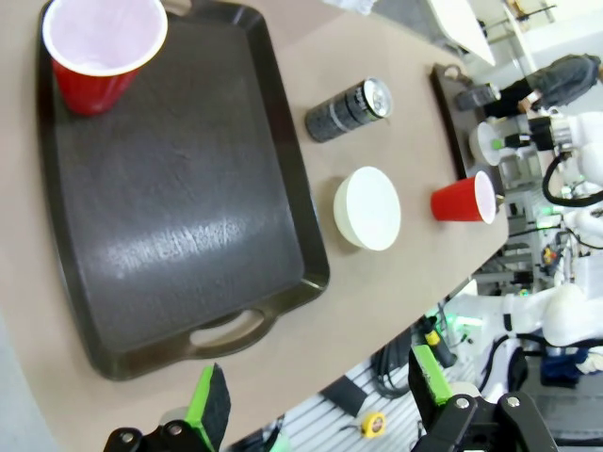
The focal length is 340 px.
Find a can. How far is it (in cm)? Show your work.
Location: (349, 110)
Edge pixels: (340, 93), (355, 129)
Apparent span = √((355 − 340)² + (129 − 93)²) = 39 px
Actual span ≈ 4.9 cm
Depth = focal length × actual span / apparent span = 340 × 4.9 / 39 = 42.7 cm
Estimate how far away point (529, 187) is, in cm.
205.1
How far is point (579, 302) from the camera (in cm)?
63.1
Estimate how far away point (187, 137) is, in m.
0.352
